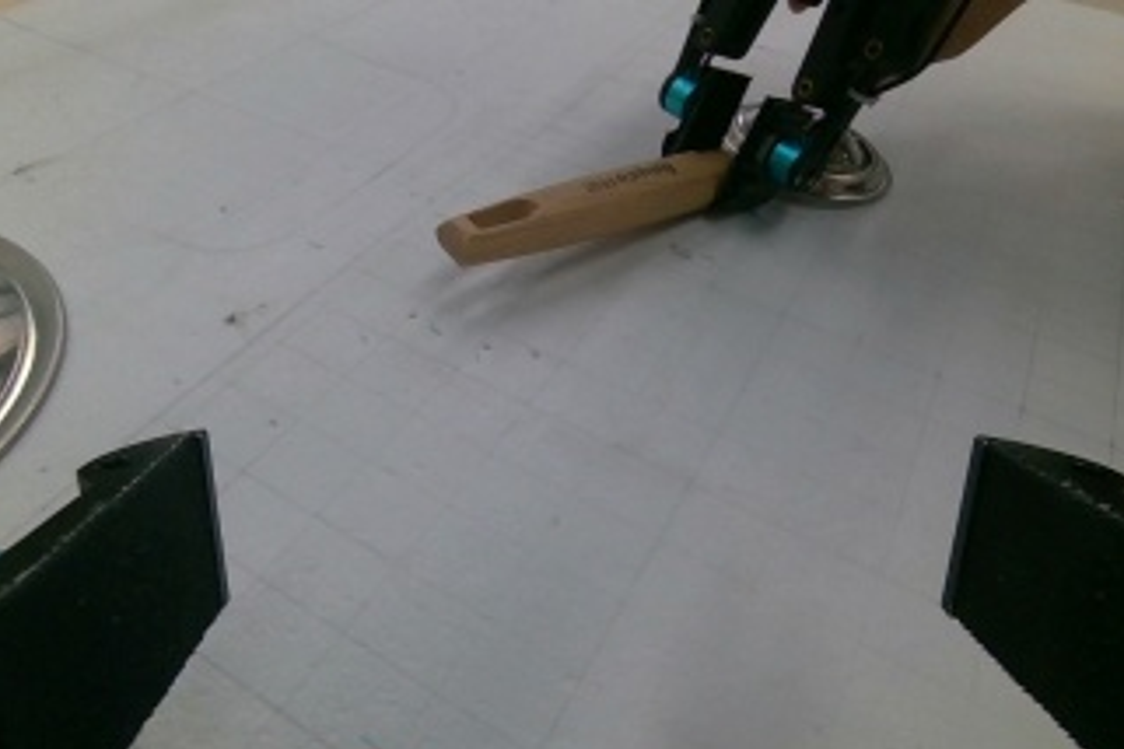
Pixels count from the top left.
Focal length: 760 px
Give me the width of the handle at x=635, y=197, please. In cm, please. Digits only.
1.8

